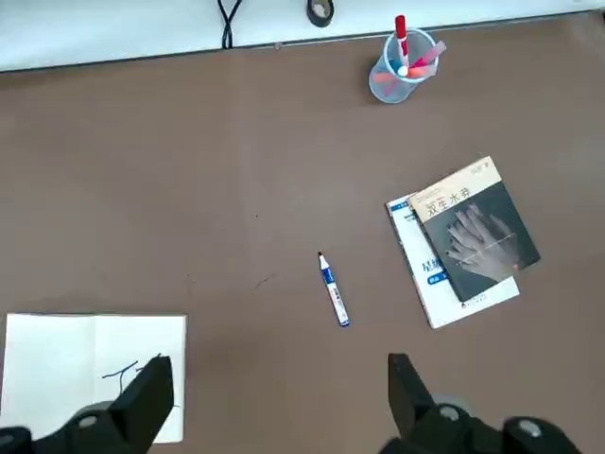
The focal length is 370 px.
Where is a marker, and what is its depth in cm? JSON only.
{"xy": [328, 278], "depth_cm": 64.1}
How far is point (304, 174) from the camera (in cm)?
65.7
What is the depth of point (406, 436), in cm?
9.8
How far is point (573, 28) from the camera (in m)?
0.708
